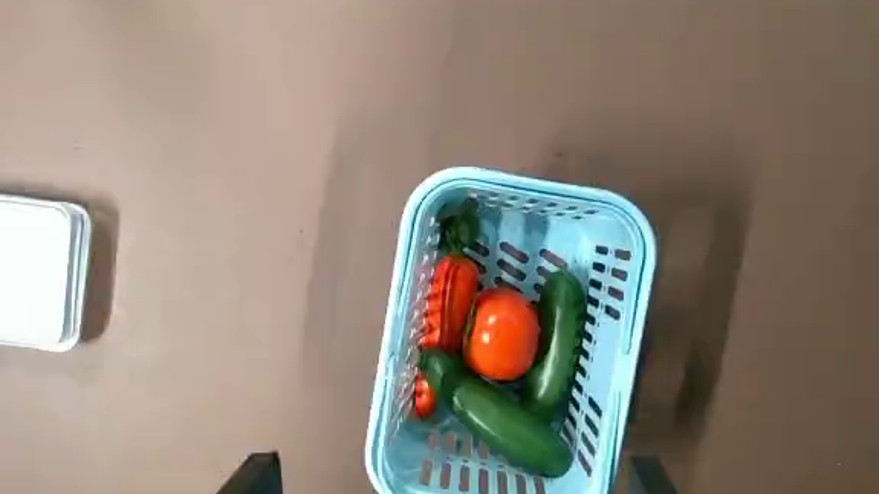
Within the frame, could more equal-width items be lined up side by side to the left of the shopping basket near <613, 344> than to its right?
A: yes
B: no
-> A
If the robot turned its wrist camera as little as possible so that the shopping basket near <613, 344> just slipped out of view, would it turn left or right?
A: right
B: left
-> B
